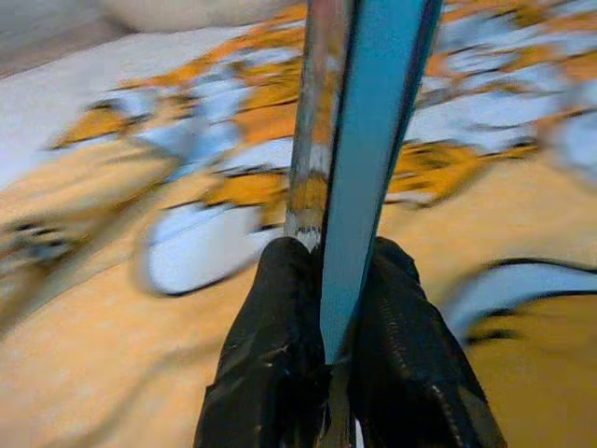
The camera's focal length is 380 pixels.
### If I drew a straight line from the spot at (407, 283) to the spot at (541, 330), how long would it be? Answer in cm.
~18.2 cm

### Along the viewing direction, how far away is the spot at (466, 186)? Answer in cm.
~32.4 cm

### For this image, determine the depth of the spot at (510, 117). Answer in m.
~0.410 m

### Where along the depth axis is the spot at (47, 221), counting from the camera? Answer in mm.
~324 mm

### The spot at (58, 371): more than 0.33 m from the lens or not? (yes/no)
no

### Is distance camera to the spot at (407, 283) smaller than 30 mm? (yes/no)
no

